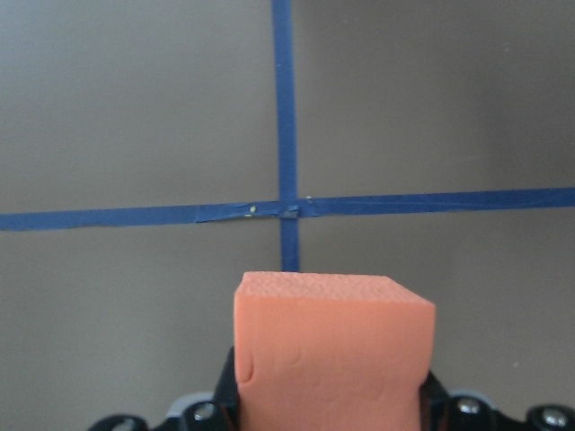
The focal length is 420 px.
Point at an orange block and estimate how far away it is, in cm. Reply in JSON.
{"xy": [334, 347], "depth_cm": 11.8}
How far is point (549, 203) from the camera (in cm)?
21.7
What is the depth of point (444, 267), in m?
0.218
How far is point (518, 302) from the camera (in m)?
0.216
